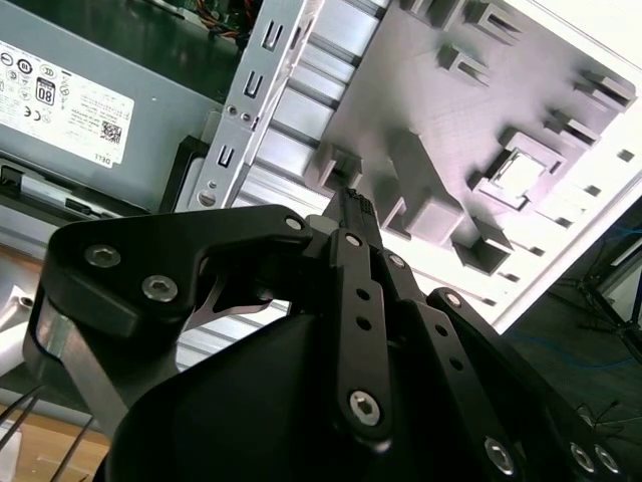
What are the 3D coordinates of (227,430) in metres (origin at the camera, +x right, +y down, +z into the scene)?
(-0.014, 0.029, 0.059)

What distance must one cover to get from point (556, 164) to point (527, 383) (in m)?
0.323

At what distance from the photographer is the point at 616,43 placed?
1.031ft

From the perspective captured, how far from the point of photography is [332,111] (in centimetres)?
35.3

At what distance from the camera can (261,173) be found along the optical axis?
0.387m

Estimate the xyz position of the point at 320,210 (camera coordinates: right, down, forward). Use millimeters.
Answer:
(0, -29, 407)

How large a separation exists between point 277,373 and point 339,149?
1.022 ft

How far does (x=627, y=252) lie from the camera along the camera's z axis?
1131 millimetres

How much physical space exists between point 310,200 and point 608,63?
278mm

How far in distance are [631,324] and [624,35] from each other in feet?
3.638

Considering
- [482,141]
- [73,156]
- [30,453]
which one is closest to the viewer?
[73,156]

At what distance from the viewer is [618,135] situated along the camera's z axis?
0.354m

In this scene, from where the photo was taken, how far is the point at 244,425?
6.1cm

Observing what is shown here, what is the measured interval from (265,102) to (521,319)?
165.0 cm

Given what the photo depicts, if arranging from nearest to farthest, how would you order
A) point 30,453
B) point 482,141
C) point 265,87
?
point 265,87
point 482,141
point 30,453

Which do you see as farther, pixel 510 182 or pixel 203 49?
pixel 510 182

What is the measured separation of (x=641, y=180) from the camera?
377 millimetres

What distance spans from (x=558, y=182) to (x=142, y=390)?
40.7 centimetres

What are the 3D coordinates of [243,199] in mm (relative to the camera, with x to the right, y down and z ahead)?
(-78, -40, 404)

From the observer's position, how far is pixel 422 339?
3.57 inches

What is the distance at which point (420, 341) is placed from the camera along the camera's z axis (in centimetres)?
9.1

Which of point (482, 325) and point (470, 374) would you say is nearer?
point (470, 374)
